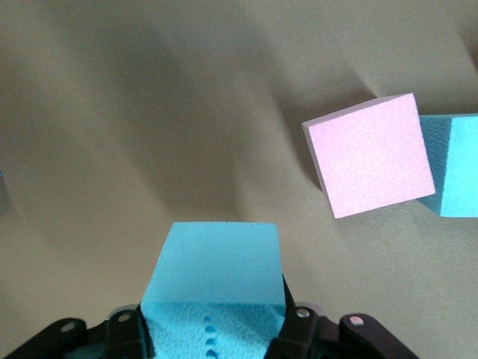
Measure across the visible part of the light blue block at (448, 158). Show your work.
True size ≈ 5.9 cm
Opposite edges: (448, 115), (448, 216)
Apparent size = 216 − 115 = 101 px
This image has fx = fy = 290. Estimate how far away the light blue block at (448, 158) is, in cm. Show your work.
Distance from the camera = focal length × true size / apparent size = 290 × 5.9 / 101 = 16.9 cm
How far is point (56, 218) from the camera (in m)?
0.29
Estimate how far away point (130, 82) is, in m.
0.24
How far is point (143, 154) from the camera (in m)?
0.26
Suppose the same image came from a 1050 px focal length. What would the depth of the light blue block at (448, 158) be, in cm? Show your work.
Distance from the camera = focal length × true size / apparent size = 1050 × 5.9 / 101 = 61.3 cm
